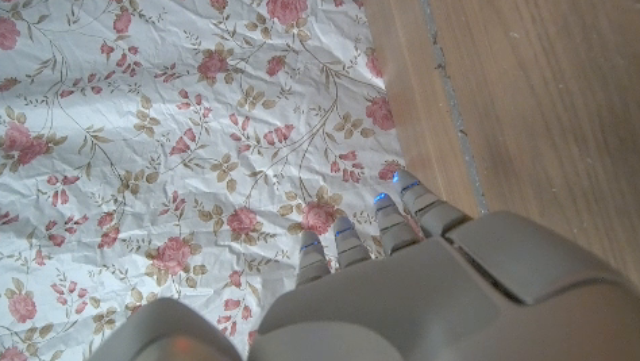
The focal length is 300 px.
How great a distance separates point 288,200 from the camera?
525 mm

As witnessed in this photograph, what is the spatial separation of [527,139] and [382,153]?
36.2 cm

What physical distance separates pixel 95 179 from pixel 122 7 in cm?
31.4

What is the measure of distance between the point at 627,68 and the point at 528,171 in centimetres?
8.3

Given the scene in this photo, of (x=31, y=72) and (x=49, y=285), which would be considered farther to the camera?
(x=31, y=72)

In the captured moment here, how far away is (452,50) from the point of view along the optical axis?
0.248m

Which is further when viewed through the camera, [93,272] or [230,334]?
[93,272]

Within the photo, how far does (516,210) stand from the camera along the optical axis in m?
0.202

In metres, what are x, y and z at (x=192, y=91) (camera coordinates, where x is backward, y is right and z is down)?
(-0.587, -0.232, -0.150)

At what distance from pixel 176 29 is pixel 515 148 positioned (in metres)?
0.647

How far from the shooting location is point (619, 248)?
0.124 m

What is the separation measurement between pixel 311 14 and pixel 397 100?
254 millimetres

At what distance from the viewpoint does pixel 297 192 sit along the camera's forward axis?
52.7 cm

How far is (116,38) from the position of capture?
638mm

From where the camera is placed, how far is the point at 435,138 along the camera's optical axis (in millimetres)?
343

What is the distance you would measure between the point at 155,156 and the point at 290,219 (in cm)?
27.6

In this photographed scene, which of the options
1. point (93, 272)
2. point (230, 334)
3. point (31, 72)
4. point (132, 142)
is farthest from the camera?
point (31, 72)

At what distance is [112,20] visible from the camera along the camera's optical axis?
63.8cm

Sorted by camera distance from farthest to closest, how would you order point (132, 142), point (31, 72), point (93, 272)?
point (31, 72) → point (132, 142) → point (93, 272)

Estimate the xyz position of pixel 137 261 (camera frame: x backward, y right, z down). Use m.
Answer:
(-0.520, -0.296, 0.123)

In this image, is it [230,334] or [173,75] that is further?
[173,75]

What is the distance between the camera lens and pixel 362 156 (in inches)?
20.99

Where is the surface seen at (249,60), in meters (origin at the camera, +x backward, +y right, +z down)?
(-0.596, -0.131, -0.210)
